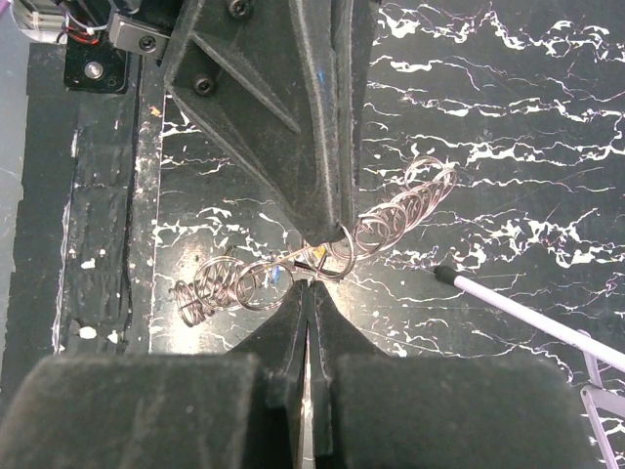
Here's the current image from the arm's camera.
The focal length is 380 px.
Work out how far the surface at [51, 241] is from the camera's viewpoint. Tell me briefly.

Depth: 428 mm.

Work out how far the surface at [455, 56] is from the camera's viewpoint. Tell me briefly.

Depth: 489 mm.

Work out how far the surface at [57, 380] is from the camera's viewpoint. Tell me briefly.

Depth: 32 mm.

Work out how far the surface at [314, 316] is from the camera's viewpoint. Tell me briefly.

Depth: 105 mm.

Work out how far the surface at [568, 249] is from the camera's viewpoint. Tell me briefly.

Depth: 477 mm.

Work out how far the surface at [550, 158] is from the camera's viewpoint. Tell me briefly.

Depth: 486 mm.

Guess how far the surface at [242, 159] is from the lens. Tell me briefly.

134 mm or so.

